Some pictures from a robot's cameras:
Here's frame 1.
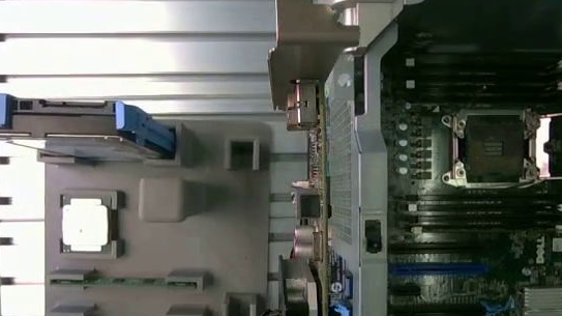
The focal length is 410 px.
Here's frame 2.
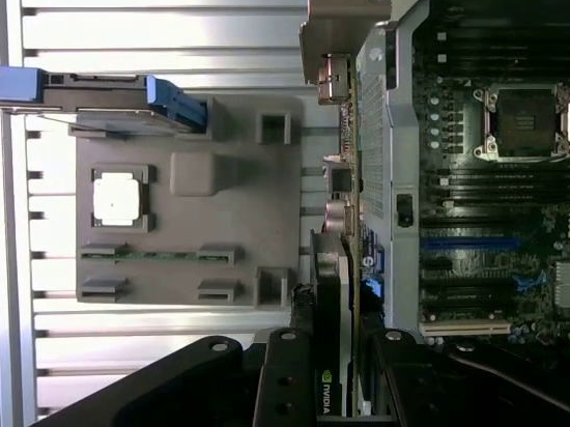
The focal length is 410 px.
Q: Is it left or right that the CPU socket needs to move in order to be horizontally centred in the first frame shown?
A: left
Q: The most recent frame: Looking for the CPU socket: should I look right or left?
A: right
